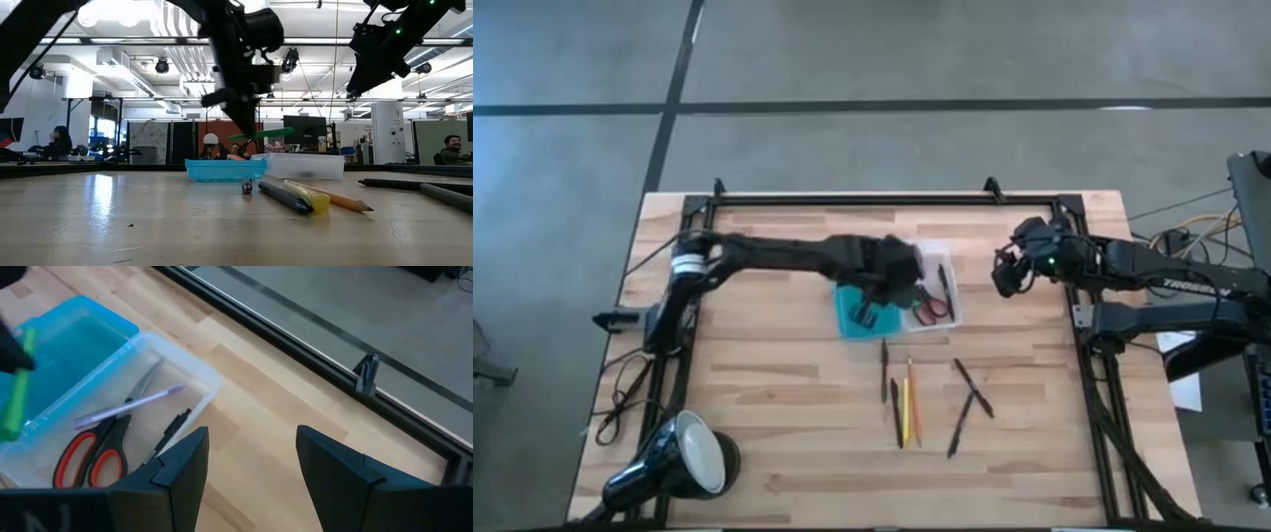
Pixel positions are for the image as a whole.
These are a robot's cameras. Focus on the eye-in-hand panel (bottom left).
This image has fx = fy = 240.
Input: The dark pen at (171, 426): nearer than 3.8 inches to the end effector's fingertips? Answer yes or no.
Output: No.
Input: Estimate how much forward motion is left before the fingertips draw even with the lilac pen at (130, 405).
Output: 17.2 centimeters.
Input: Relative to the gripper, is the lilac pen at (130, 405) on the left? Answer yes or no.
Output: Yes.
